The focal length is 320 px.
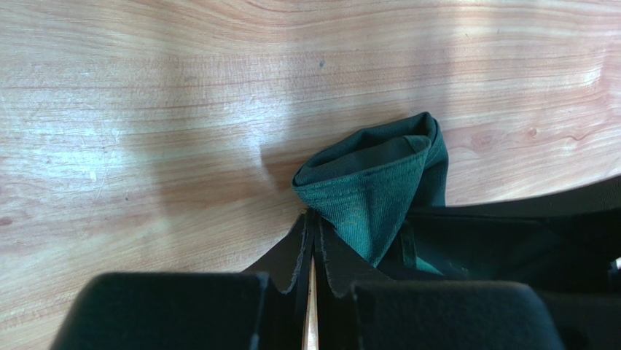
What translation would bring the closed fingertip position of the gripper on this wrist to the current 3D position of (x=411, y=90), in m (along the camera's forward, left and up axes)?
(0.009, -0.049, 0.062)

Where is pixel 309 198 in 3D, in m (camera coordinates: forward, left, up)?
(0.126, 0.003, -0.008)

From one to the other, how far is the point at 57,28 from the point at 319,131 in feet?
0.318

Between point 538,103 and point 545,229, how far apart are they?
0.415 feet

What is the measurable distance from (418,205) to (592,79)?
0.591ft

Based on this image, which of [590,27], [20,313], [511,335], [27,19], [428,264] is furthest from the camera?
[590,27]

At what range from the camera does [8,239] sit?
0.105 meters

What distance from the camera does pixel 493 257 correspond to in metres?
0.135

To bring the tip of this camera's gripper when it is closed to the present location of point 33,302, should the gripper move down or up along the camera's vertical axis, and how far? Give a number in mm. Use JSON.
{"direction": "down", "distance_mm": 27}

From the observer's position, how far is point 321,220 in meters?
0.127

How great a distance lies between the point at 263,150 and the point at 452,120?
0.360 feet

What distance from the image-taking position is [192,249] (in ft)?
0.437

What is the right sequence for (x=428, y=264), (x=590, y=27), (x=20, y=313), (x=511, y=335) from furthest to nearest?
(x=590, y=27) > (x=428, y=264) > (x=20, y=313) > (x=511, y=335)

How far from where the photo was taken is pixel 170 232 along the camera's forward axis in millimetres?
127

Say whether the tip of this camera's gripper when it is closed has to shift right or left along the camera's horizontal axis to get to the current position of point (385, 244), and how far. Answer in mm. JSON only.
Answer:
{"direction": "right", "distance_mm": 31}

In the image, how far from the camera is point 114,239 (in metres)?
0.119

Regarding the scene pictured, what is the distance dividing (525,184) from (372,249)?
158 millimetres

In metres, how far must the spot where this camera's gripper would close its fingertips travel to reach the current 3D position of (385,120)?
0.060

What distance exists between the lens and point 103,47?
3.97 inches

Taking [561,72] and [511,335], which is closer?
[511,335]

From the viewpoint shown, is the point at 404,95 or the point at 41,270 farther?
the point at 404,95

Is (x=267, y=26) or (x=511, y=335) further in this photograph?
(x=267, y=26)

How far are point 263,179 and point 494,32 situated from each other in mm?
148

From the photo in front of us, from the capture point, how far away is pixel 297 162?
0.467 ft

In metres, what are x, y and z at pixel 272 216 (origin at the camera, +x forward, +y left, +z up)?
(0.145, 0.020, -0.018)

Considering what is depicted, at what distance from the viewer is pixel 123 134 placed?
0.110 m

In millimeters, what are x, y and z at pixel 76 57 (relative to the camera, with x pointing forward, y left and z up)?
(99, 76, 38)
